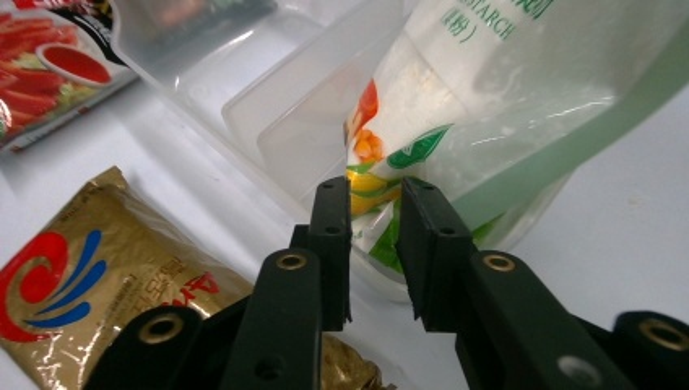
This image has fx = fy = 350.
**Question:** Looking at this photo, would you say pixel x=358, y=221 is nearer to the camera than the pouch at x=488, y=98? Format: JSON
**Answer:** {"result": false}

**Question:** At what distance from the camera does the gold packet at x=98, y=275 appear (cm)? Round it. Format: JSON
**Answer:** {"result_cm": 15}

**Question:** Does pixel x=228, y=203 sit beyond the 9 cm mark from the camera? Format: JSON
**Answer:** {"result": true}

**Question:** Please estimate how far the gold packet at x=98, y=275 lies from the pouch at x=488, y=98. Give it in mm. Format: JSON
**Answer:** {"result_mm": 172}

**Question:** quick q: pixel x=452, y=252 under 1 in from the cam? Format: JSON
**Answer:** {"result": false}

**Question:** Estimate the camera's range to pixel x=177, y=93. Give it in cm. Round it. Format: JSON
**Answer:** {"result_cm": 24}

